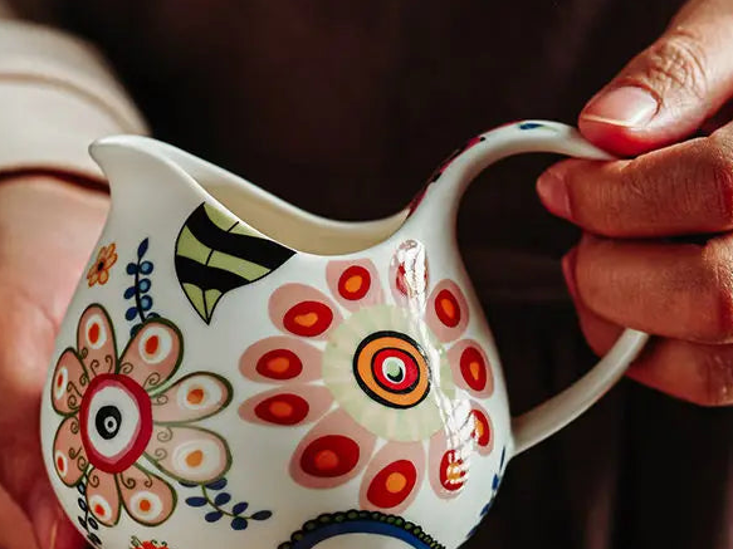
What's the depth of the hand-painted floral pitcher near (287, 392) in this frame (millimetres)? Digits only. 335
